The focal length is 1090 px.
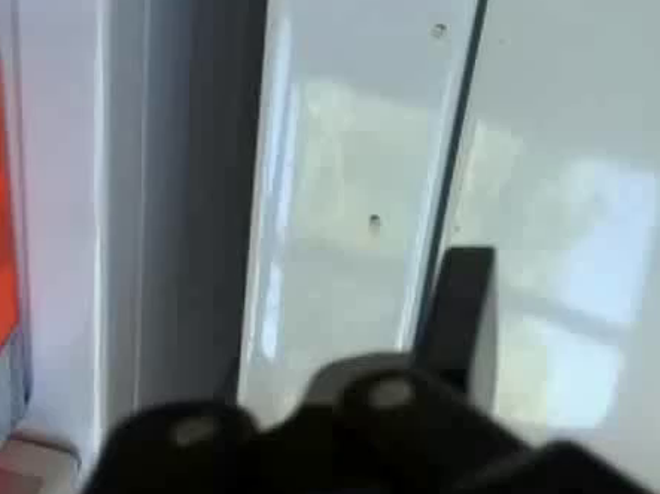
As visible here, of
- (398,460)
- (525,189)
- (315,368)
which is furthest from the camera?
(315,368)

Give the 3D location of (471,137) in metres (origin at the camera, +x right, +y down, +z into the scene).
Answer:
(0.061, -0.047, 0.473)

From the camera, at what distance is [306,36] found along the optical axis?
1.536ft

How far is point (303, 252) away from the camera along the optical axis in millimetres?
537

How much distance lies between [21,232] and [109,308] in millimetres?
56

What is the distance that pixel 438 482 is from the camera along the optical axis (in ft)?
0.331

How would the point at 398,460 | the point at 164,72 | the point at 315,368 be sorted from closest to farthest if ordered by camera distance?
the point at 398,460, the point at 164,72, the point at 315,368

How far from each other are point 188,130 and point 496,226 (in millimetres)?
168

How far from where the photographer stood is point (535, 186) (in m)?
0.476

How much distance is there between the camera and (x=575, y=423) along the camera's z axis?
55.2 cm

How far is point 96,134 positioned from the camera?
521 mm

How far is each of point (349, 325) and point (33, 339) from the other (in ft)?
0.534

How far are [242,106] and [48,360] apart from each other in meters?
0.163

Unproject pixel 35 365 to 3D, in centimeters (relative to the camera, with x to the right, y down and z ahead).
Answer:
(-14.6, 5.9, 61.5)

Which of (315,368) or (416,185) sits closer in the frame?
(416,185)

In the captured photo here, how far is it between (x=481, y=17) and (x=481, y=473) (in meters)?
0.362

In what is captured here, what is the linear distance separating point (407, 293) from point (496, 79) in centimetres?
12.8

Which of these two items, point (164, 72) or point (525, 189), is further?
point (164, 72)

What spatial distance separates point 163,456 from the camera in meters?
0.110

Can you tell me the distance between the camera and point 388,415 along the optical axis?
11.4 centimetres

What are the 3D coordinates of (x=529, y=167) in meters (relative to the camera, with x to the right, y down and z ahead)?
(0.087, -0.035, 0.472)

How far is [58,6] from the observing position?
1.596ft
